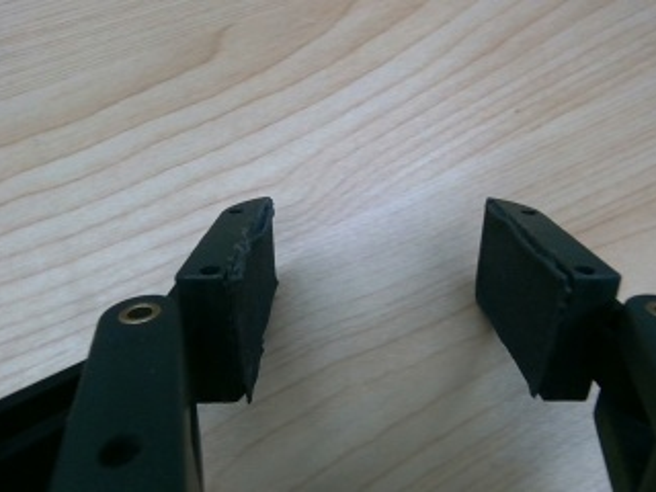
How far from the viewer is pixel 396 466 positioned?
3.51 inches

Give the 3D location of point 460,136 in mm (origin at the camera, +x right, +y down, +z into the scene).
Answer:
(39, -32, 127)

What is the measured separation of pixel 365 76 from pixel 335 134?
0.025 m

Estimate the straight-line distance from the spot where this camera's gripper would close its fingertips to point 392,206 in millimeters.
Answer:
18

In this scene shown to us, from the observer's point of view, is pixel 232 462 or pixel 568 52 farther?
pixel 568 52

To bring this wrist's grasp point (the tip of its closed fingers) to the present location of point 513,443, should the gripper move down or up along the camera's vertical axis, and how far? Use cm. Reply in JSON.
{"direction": "down", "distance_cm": 3.5}

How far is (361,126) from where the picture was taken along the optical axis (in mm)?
130

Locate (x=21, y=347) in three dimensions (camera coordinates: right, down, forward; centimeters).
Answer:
(-6.9, 2.3, 10.3)

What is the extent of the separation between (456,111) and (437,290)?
58 mm

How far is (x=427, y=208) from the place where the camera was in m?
0.117

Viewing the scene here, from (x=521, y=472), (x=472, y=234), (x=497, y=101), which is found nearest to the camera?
(x=521, y=472)

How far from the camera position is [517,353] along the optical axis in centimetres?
7.0

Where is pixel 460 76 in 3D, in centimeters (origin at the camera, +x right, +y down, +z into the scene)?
(4.2, -5.3, 13.8)

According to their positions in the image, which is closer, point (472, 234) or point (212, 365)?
point (212, 365)

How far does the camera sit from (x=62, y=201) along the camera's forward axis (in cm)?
12.0

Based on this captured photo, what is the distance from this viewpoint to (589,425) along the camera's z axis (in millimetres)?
91

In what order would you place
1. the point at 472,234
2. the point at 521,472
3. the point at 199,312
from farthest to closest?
the point at 472,234 > the point at 521,472 > the point at 199,312

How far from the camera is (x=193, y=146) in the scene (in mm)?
128

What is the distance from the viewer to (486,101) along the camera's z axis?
133mm

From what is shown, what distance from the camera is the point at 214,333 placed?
0.062m

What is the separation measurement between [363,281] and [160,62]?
0.323ft

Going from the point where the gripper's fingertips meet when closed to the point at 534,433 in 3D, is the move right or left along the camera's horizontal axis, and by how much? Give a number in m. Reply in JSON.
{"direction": "right", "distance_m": 0.028}

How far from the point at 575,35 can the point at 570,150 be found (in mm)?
51

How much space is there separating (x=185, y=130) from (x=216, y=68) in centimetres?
2.6

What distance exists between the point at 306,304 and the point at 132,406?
0.206 ft

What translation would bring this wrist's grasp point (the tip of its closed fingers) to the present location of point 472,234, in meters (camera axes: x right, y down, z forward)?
(0.022, -0.009, 0.001)

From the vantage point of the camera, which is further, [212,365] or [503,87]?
[503,87]
